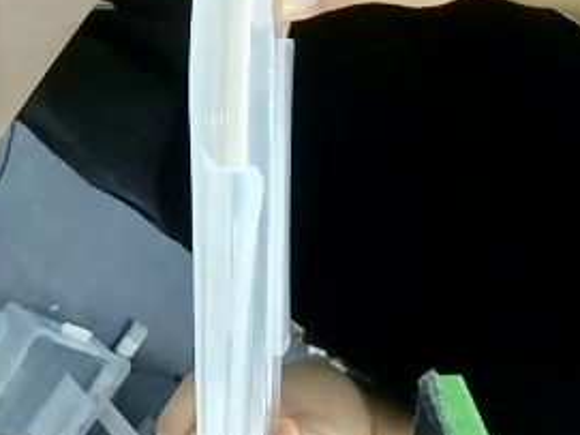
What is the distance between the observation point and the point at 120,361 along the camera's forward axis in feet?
6.71

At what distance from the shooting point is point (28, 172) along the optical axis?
5.591 feet

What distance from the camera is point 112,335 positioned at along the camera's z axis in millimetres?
2092

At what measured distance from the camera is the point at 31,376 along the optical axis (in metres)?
1.90

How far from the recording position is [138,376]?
2133mm

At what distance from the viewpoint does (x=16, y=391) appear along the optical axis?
73.86 inches

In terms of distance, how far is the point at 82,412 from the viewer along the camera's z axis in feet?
6.55

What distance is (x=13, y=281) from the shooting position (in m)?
1.78

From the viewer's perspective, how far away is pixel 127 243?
1997 millimetres
